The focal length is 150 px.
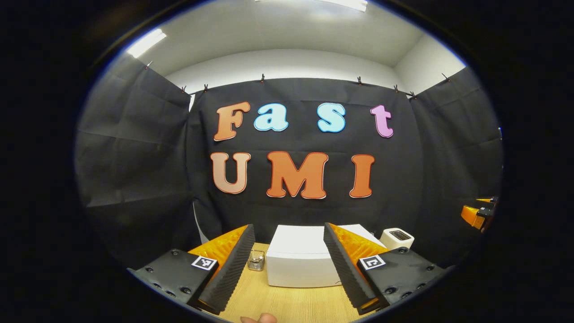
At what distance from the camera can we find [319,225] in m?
0.829

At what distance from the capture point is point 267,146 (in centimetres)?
88.5

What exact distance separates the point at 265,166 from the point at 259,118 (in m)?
0.380

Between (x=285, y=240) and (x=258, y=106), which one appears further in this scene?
(x=258, y=106)

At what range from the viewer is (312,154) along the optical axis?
846 mm

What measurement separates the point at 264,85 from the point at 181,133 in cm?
78.0

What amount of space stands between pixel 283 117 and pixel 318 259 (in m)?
0.892

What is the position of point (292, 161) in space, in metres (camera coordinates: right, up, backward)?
(0.031, 0.024, -0.855)

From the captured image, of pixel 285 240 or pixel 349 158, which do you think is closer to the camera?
pixel 285 240

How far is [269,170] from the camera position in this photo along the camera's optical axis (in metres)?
0.872

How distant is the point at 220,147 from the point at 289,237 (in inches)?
31.37

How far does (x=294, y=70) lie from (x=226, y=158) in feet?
3.209

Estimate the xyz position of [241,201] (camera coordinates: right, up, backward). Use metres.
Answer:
(-0.303, -0.272, -0.896)

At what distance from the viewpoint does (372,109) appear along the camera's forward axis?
84.9 centimetres

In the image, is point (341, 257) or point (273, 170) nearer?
point (341, 257)

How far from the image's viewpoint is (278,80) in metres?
0.940

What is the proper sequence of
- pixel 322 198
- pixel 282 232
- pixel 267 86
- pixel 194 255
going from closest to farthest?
1. pixel 194 255
2. pixel 282 232
3. pixel 322 198
4. pixel 267 86

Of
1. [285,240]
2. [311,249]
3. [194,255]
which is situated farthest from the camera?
[285,240]

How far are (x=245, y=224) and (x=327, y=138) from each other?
84.8cm

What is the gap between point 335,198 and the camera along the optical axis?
833 mm

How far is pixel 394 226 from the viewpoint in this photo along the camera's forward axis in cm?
76.4

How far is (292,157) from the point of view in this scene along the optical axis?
858mm

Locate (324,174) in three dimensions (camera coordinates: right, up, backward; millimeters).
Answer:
(226, -65, -840)
